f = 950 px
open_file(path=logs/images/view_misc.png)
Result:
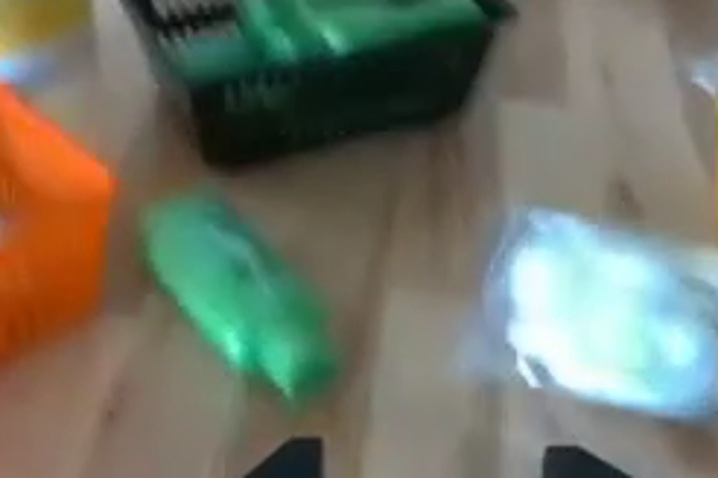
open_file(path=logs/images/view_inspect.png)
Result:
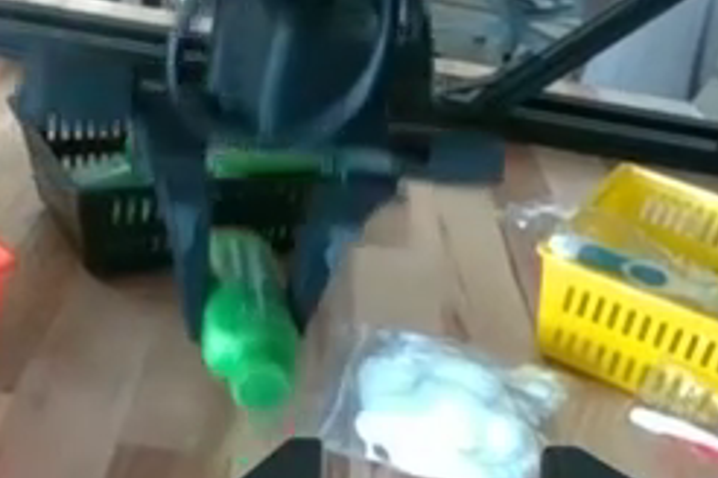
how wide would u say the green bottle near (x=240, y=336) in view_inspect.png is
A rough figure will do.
4 cm
